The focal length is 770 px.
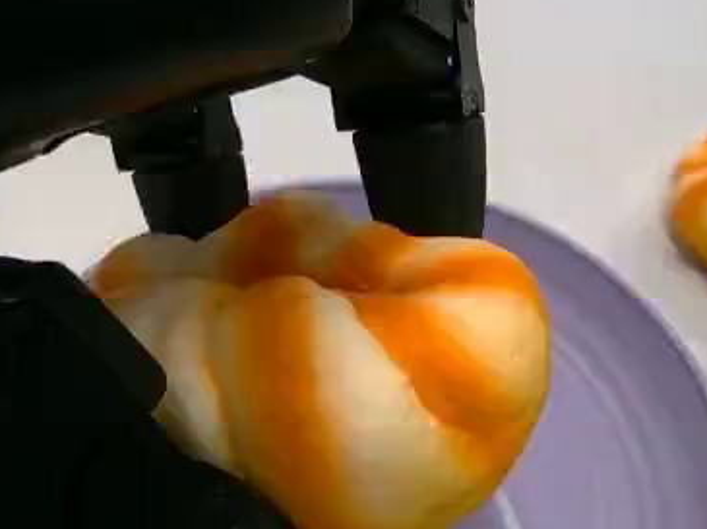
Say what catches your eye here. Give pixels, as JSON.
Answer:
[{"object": "roll", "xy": [334, 380]}]

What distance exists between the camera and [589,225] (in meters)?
0.281

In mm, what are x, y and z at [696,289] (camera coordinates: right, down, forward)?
(118, 9, 261)

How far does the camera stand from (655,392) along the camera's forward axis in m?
0.219

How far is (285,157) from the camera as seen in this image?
30.7 centimetres

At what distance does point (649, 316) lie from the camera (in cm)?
22.3

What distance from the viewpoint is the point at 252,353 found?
4.22 inches

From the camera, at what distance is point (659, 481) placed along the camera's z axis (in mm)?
208

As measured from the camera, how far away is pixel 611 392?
22.6 cm

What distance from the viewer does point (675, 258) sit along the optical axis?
0.270 meters
